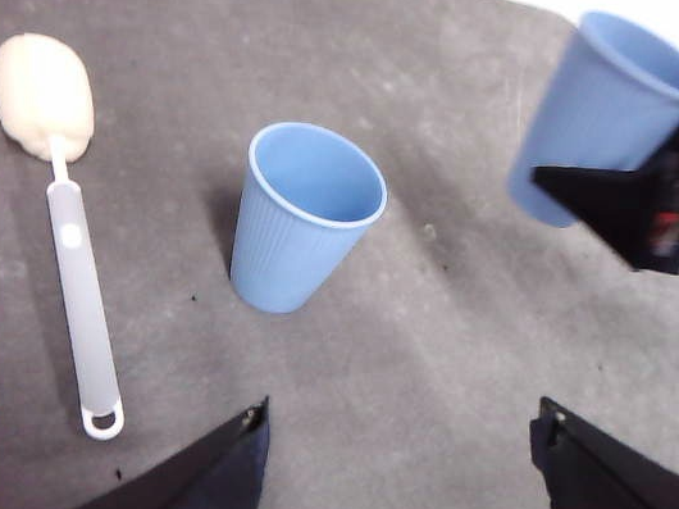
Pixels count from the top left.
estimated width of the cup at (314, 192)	76 mm.
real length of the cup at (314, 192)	118 mm.
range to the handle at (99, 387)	304 mm.
